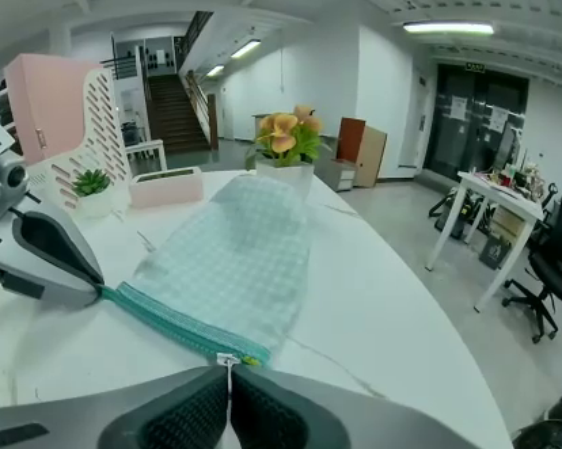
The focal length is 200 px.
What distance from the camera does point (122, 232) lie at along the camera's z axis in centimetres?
24.3

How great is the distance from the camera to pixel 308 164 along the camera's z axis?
304 mm

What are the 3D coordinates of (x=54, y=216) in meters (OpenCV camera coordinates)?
(-0.192, -0.018, 0.113)

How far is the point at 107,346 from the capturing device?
9.4 cm

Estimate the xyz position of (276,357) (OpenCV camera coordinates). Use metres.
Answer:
(0.000, 0.084, 0.115)

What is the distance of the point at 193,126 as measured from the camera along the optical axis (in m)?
4.420

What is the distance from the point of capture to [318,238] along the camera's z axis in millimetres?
255

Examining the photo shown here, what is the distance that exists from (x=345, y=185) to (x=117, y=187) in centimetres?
291.9

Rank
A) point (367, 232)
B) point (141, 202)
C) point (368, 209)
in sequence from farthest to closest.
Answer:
point (368, 209), point (141, 202), point (367, 232)

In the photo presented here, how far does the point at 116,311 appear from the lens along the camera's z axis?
0.121m

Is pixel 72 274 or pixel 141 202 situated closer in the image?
pixel 72 274

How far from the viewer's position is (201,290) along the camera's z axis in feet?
0.450

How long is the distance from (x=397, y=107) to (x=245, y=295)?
4255mm

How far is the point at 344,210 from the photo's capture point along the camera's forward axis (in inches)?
13.39

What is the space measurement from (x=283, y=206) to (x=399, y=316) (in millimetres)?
137

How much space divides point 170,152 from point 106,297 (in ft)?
16.102

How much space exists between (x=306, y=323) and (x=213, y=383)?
0.084 m

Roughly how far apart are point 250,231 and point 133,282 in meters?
0.112

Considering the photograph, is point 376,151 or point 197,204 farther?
point 376,151

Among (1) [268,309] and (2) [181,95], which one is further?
(2) [181,95]

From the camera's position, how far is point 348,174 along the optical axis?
2923 millimetres

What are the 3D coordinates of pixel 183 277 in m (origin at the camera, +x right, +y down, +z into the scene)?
(-0.075, 0.040, 0.143)

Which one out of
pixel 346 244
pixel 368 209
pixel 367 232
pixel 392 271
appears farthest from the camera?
pixel 368 209
